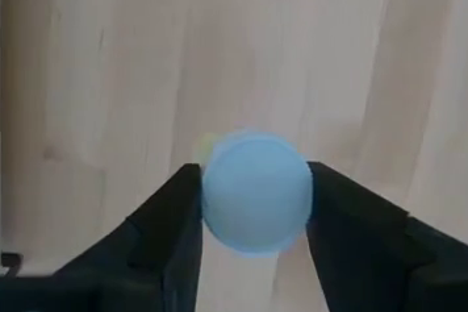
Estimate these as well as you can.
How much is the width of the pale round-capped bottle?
0.024 m
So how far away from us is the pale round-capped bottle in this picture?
0.090 m
